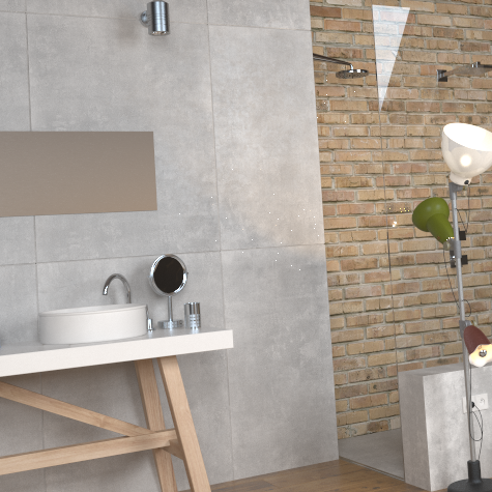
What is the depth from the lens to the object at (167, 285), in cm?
424.3
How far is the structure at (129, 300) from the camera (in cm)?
412.0
